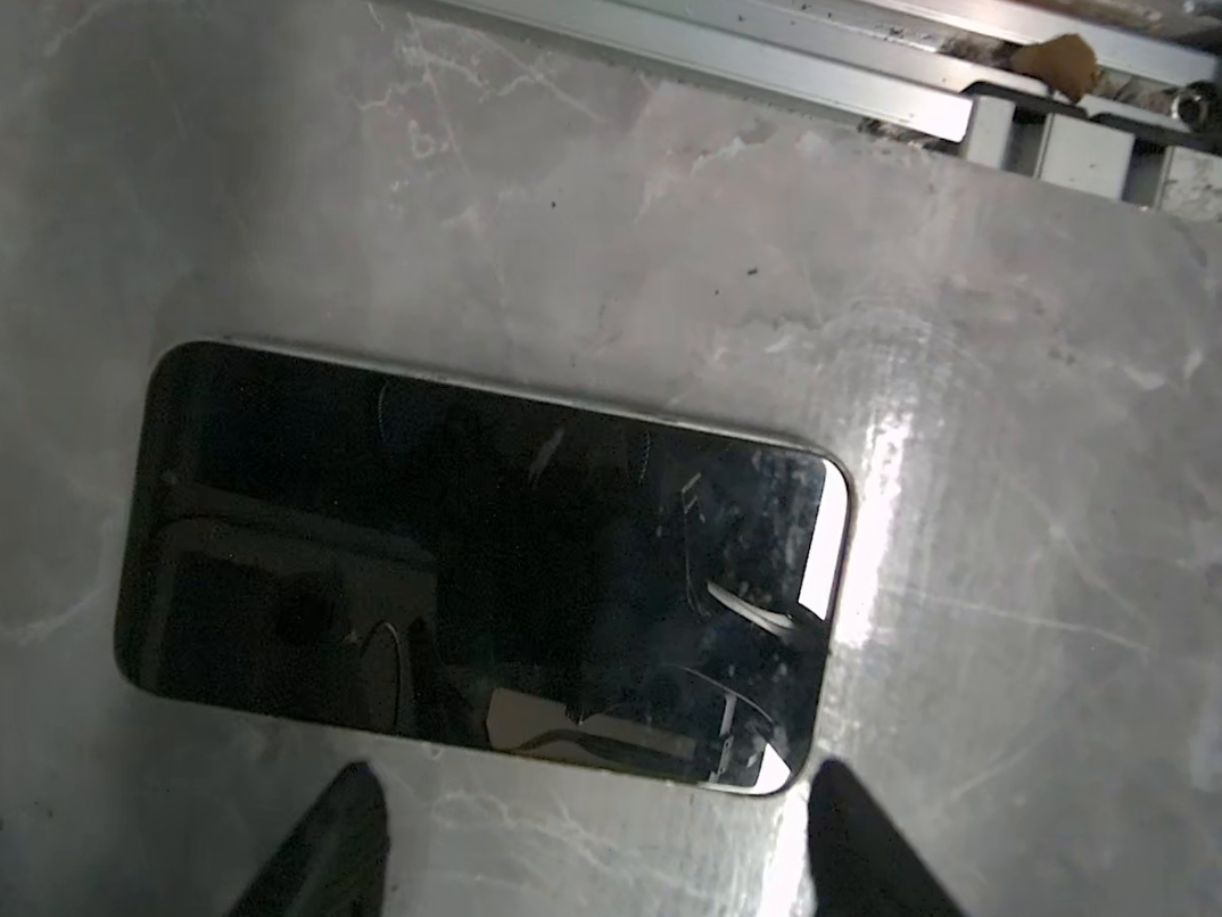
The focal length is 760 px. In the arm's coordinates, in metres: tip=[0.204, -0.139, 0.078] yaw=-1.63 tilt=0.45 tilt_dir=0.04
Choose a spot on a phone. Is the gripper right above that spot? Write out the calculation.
Phone: pixel (476, 569)
Where the gripper would land: (592, 617)
Gap right in the image ≈ -0.024 m
Gap up in the image ≈ 0.010 m
Image right, in the arm's axes = (cos(yaw), sin(yaw)) = (cos(-1.63), sin(-1.63)) = (-0.059, -0.998)
Image up, in the arm's axes = (-sin(yaw), cos(yaw)) = (0.998, -0.059)
Move = gap right × image right + gap up × image up = -0.024 × (-0.059, -0.998) + 0.010 × (0.998, -0.059) = (0.011, 0.023) m
Goal = tip + move = (0.204, -0.139) + (0.011, 0.023) = (0.215, -0.116) m
Length of the move = √(0.011² + 0.023²) = 0.025 m
Lined up (within 0.02 m)? 0.025 ≥ 0.02, so no
